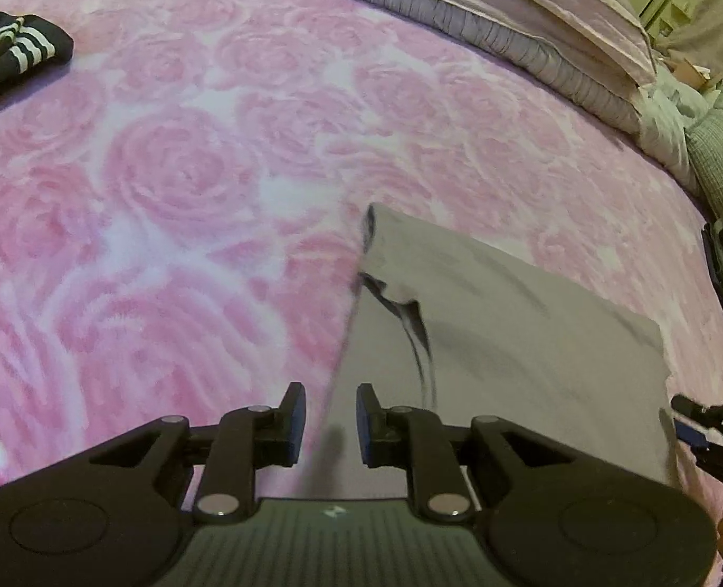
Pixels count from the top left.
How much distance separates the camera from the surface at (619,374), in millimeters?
around 294 millimeters
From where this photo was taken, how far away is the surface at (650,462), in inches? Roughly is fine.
around 10 inches
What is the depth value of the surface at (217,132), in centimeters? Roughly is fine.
around 27 centimeters
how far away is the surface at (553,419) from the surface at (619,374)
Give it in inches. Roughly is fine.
around 4 inches
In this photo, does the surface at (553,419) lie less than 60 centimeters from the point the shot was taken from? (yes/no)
yes
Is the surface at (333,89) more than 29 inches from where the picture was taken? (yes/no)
no
